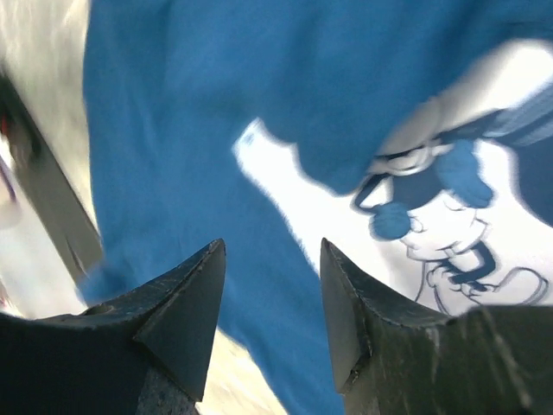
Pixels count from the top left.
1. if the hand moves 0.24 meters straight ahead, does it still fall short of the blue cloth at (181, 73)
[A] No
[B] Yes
[A] No
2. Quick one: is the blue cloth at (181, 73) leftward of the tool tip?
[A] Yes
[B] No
[A] Yes
